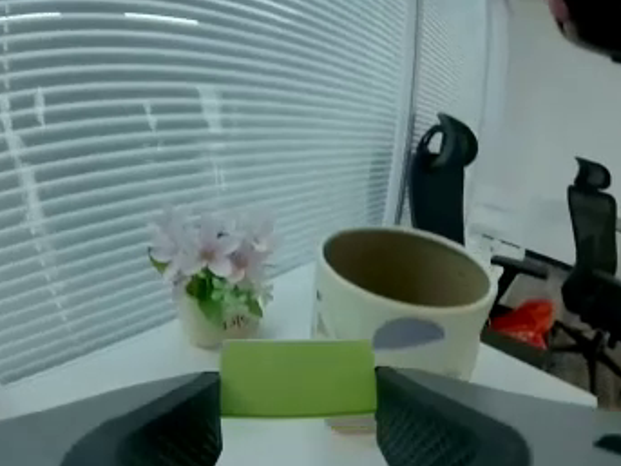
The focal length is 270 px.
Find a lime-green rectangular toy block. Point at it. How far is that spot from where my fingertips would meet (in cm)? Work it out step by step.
Where the fingertips would meet: at (319, 370), depth ≈ 11.0 cm
Lime-green rectangular toy block: at (297, 379), depth ≈ 8.9 cm
Ahead = object depth - fingertip depth = 8.9 - 11.0 = -2.1 cm
Right of the fingertips ≈ -0.9 cm
Down from the fingertips ≈ -0.6 cm
Straight-line distance = sqrt(ahead^2 + right^2 + down^2) = sqrt((-2.1)^2 + (-0.9)^2 + (-0.6)^2) = 2.4 cm
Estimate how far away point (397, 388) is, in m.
0.075
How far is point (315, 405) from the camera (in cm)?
8.5
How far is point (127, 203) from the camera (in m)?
0.346
